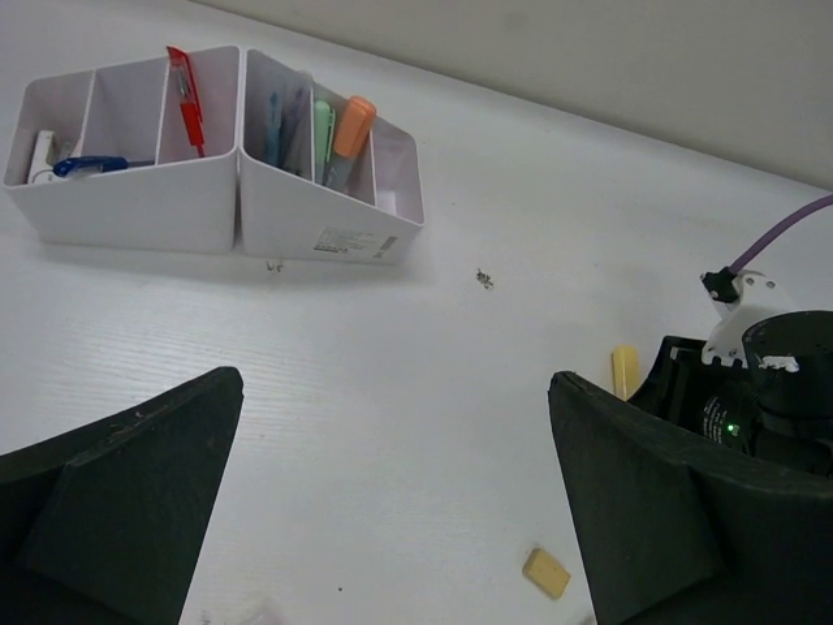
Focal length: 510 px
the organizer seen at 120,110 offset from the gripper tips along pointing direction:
27 cm
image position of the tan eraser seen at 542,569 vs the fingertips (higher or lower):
lower
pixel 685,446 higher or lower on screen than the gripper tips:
lower
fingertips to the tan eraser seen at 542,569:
32 cm
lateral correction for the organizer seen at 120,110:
left
